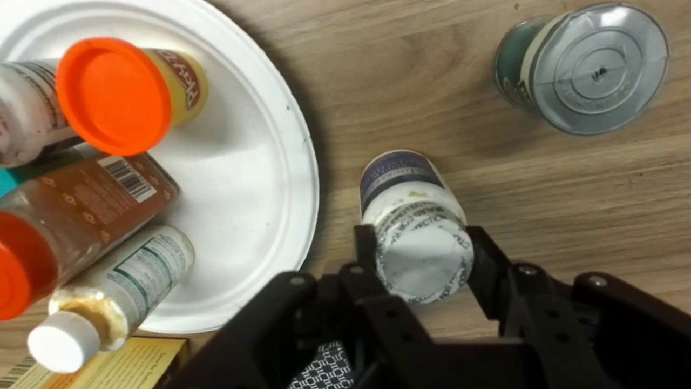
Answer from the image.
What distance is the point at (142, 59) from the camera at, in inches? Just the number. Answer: 6.6
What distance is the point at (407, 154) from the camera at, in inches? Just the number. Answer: 8.3
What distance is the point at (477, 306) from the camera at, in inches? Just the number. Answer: 10.2
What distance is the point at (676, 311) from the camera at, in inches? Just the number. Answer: 4.2
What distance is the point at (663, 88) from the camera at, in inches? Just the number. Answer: 7.8
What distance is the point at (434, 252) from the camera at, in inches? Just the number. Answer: 5.8
